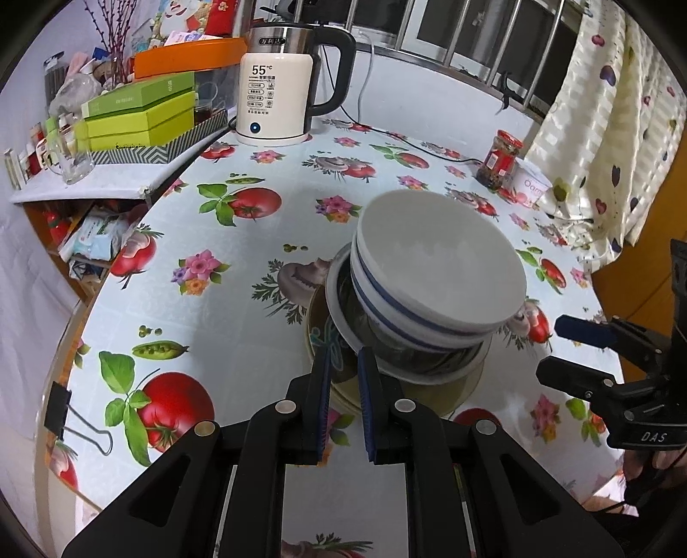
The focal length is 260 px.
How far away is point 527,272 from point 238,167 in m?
0.47

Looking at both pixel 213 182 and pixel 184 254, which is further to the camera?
pixel 213 182

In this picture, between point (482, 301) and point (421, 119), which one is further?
point (421, 119)

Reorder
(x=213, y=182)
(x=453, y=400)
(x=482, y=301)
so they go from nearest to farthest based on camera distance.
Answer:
(x=482, y=301) < (x=453, y=400) < (x=213, y=182)

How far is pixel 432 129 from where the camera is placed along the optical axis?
0.65 m

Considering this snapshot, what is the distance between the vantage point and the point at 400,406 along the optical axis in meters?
0.08

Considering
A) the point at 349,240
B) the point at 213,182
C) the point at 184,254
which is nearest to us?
the point at 184,254

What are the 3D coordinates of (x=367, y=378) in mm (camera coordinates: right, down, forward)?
(9, 33, 94)

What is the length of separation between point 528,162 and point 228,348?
0.88m

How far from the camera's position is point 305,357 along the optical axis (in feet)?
0.67

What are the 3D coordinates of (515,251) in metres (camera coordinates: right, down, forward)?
(0.119, -0.025, 0.152)

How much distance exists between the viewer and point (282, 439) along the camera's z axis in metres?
0.07

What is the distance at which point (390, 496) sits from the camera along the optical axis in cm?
14.6

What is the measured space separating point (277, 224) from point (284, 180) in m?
0.10

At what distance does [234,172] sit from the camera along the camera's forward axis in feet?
1.12

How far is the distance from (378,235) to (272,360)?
127 millimetres

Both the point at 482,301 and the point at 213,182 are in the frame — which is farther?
the point at 213,182

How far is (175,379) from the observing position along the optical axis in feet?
0.55

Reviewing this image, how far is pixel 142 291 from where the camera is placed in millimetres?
204

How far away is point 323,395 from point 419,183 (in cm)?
42.0

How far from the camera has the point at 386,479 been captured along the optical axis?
15.4 centimetres

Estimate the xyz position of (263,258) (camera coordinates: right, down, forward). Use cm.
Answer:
(-7.8, -3.0, 25.6)

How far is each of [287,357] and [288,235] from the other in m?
0.14
